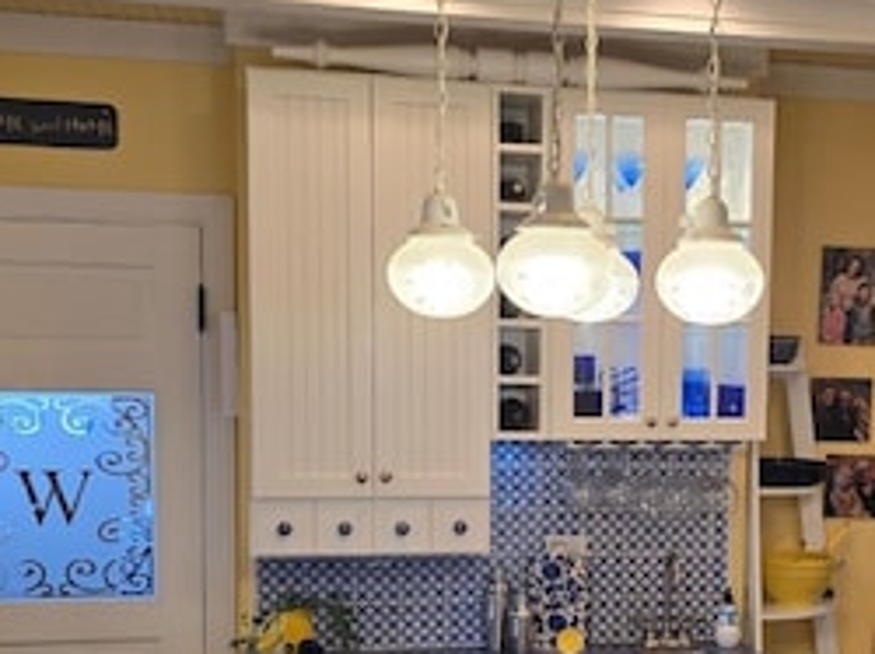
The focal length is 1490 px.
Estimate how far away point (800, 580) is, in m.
4.566
